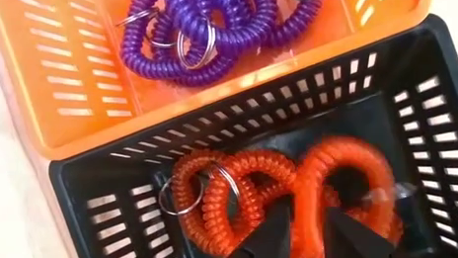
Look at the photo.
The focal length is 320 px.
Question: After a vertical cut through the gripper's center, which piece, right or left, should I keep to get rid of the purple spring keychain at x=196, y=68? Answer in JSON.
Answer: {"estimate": "right"}

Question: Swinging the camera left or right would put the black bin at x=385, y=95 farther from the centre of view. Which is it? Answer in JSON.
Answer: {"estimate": "left"}

